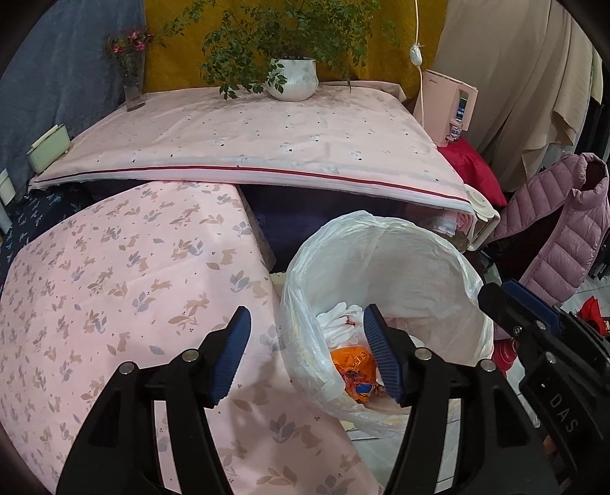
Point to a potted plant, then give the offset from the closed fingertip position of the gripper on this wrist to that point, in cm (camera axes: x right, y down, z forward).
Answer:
(294, 76), offset (-3.3, -51.5, 40.2)

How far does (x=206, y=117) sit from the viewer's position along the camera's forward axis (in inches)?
19.76

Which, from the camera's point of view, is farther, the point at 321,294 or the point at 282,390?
the point at 321,294

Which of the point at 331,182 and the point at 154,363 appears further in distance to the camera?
the point at 331,182

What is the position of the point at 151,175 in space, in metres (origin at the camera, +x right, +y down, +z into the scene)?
(-0.289, -0.135, 0.357)

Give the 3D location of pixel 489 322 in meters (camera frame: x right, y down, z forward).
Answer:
(0.217, 0.089, 0.204)

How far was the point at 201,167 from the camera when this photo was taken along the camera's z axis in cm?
35.0

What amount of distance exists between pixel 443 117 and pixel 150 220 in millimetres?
794

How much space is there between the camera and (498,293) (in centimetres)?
10.0

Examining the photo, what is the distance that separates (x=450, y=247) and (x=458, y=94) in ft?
1.877

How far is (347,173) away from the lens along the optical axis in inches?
13.52

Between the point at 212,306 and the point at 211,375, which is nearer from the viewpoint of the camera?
the point at 211,375

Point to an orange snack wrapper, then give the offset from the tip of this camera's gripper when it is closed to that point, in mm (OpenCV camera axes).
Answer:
[353,362], offset (73, 141, 194)

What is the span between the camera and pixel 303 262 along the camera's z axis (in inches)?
9.34

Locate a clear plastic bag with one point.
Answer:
[416, 244]

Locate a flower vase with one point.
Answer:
[134,84]

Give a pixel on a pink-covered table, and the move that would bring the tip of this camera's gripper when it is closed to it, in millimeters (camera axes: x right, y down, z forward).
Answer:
(267,141), offset (-71, -231, 268)

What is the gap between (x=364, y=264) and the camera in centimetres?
34.3

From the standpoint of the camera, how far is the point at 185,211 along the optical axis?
1.032ft

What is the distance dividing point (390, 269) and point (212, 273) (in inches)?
9.99

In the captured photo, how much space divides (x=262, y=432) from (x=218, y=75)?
74.1 cm

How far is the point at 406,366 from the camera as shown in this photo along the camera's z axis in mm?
70
